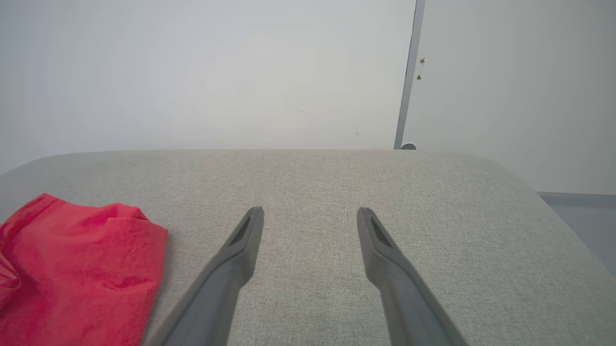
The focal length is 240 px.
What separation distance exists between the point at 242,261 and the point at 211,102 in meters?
0.63

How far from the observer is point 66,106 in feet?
2.15

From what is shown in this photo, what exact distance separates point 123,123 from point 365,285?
2.565 ft

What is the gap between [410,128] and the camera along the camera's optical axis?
2.194ft

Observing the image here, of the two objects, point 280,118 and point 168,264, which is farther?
point 280,118

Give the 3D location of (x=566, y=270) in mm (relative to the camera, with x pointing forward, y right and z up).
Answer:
(223, 258, -97)

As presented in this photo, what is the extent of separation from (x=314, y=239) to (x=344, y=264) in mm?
42

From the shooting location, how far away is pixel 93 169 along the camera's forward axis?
0.44 meters

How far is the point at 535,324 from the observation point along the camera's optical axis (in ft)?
0.60

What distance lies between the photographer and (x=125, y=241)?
21.1cm

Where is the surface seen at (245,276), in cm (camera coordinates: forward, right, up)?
(8.3, -2.2, -3.6)

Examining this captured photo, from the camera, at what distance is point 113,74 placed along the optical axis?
0.60 meters

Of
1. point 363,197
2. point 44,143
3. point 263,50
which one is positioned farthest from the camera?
point 44,143

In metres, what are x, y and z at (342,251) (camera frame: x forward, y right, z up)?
(0.250, 0.037, -0.083)

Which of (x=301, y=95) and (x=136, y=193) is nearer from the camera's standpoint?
(x=136, y=193)

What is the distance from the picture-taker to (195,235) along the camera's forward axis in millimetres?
277

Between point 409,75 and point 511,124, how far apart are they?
330mm

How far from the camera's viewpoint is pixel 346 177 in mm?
360

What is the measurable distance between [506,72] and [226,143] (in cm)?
75.2

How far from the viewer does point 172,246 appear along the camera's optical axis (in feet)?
0.87

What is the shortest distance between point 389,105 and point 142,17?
2.028ft

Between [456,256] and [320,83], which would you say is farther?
[320,83]

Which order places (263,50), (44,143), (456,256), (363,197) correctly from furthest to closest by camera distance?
(44,143) > (263,50) > (363,197) > (456,256)
